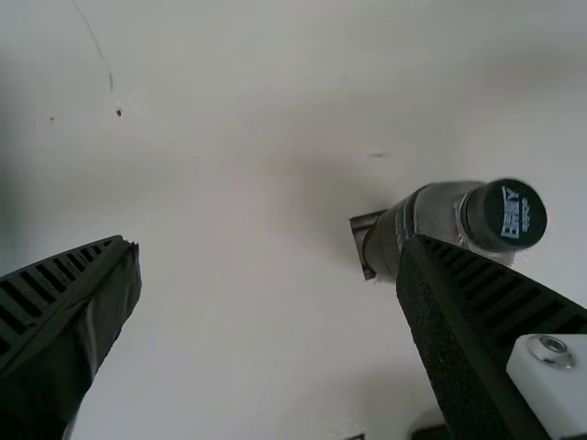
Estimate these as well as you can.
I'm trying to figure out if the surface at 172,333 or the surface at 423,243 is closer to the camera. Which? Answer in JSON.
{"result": "surface at 423,243"}

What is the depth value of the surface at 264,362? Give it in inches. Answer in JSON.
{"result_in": 12.0}

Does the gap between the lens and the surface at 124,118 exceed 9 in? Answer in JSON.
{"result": true}

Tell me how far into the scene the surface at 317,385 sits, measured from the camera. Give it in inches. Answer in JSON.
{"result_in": 12.1}

